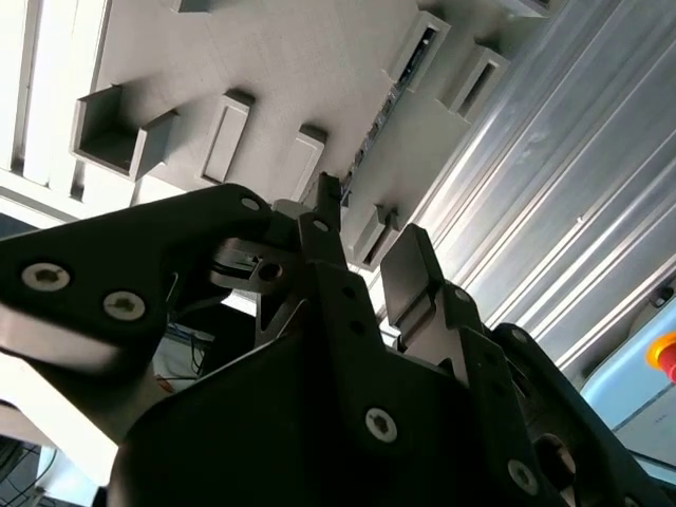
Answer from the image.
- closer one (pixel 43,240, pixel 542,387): pixel 43,240
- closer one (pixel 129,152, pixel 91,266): pixel 91,266
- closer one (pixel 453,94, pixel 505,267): pixel 453,94
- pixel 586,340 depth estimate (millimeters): 339
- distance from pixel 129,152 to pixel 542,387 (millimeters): 244
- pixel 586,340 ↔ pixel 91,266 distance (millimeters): 370
